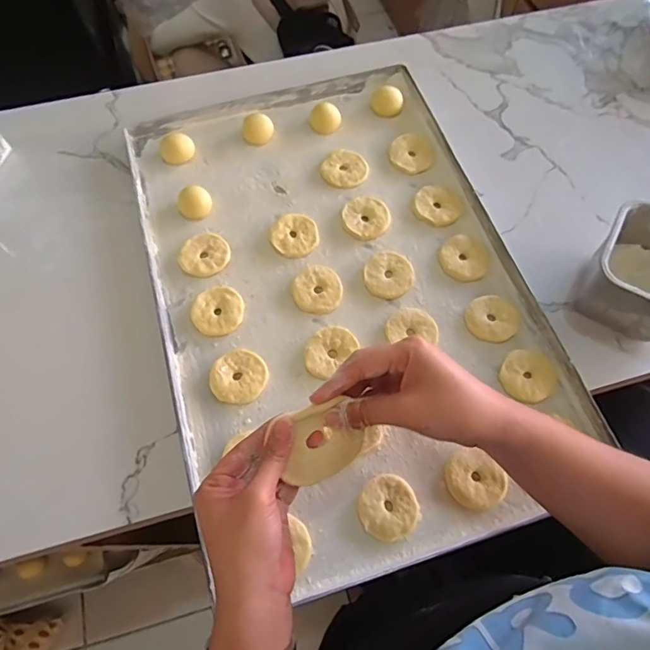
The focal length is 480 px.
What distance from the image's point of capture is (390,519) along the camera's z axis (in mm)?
449

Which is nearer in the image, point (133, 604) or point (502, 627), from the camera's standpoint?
point (502, 627)

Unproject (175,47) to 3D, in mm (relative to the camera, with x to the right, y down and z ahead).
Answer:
(-414, -771, 1318)

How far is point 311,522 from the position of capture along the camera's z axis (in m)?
0.46

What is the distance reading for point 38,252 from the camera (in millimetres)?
581

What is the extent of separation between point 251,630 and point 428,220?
472 millimetres

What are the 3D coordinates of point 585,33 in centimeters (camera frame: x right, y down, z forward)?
(40.8, -45.5, 74.2)

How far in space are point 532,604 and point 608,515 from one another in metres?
0.10

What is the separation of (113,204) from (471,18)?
113.7 cm

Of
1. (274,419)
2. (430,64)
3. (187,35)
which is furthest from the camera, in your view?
(187,35)

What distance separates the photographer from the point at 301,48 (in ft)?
3.98

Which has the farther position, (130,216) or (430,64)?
(430,64)

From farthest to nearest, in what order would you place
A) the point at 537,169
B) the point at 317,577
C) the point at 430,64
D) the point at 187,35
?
1. the point at 187,35
2. the point at 430,64
3. the point at 537,169
4. the point at 317,577

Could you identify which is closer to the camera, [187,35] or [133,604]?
[133,604]

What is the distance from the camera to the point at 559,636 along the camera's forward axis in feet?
0.72

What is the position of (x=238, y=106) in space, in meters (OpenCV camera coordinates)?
(-0.121, -0.307, 0.667)

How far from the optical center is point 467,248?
1.887ft

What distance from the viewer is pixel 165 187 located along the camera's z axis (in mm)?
617

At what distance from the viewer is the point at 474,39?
29.20 inches

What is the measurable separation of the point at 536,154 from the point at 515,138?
3.8 centimetres

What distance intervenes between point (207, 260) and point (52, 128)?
12.47 inches

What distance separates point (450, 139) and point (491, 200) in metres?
0.11

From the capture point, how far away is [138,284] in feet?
1.81
